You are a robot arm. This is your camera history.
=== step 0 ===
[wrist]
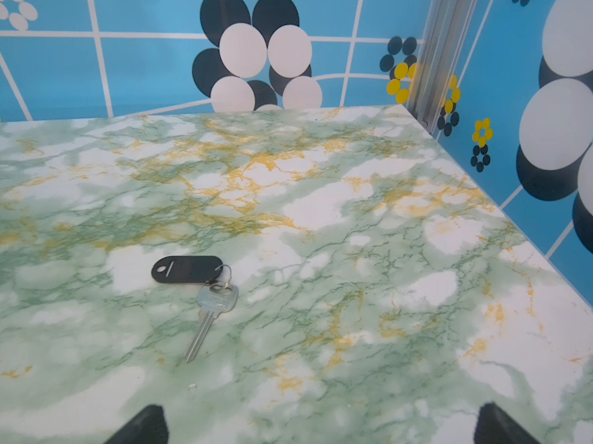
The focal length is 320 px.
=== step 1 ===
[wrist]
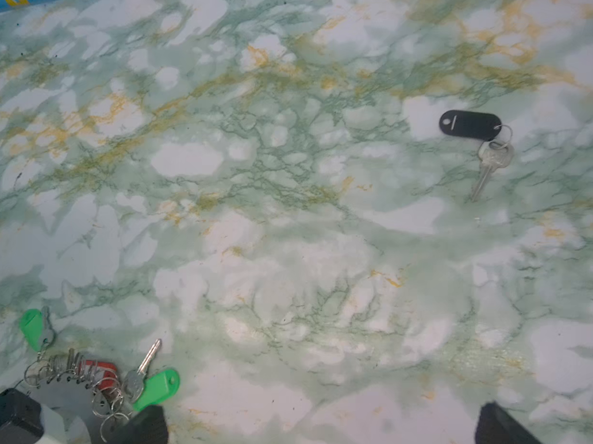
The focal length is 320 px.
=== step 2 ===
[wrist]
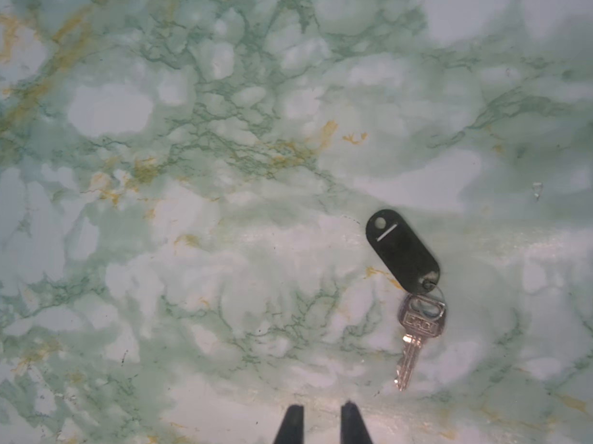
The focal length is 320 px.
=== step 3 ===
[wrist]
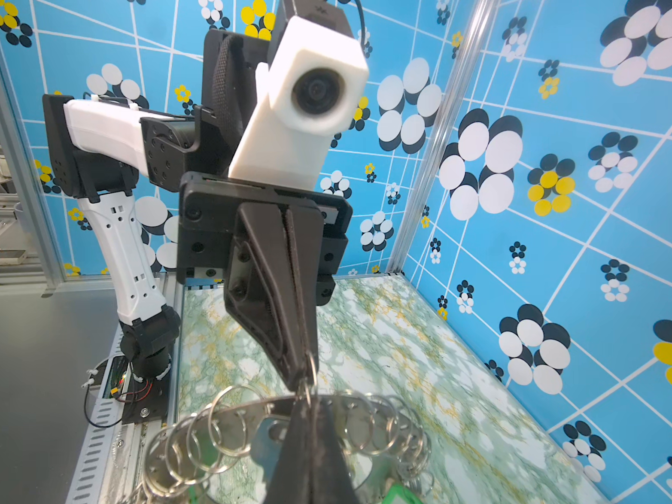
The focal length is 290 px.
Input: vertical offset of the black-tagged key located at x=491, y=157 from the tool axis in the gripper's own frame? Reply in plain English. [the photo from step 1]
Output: Moving 1.0 inches up aligns it.
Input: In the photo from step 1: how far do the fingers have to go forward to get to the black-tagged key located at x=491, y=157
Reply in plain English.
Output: 7.7 inches.
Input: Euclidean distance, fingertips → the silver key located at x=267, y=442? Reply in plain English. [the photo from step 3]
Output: Around 1.0 inches to the silver key located at x=267, y=442.
